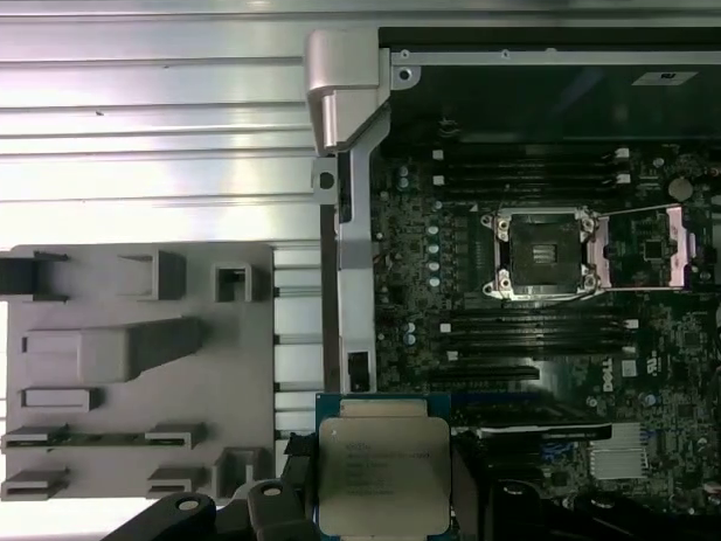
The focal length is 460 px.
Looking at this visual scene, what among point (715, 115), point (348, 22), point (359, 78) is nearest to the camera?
point (359, 78)

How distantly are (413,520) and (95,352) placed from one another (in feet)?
0.611

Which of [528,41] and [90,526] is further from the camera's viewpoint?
[90,526]

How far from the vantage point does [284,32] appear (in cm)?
39.8

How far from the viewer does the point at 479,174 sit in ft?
1.241

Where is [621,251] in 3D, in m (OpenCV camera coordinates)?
(0.215, -0.015, 0.381)

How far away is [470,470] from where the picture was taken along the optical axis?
0.124 meters

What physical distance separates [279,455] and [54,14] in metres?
0.420

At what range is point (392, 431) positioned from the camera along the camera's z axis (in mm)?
145

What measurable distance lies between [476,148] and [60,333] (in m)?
0.366

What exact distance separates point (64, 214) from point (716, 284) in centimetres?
55.7

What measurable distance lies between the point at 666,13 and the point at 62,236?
1.819ft

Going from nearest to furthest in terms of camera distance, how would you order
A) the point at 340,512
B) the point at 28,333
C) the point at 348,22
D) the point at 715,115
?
the point at 340,512 → the point at 715,115 → the point at 28,333 → the point at 348,22

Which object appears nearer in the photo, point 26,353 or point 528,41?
point 528,41

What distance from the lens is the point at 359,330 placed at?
22.0cm

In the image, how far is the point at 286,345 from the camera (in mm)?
386

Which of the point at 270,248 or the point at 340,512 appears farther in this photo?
the point at 270,248

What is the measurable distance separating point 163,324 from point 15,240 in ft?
0.601

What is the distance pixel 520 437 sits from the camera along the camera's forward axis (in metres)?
0.302

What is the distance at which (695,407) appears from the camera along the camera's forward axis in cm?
37.6

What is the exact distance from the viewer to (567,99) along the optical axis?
0.297 meters

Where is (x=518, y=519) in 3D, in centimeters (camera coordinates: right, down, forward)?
(3.4, 5.4, 9.9)

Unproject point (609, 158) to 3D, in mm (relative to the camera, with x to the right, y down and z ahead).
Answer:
(202, -91, 375)
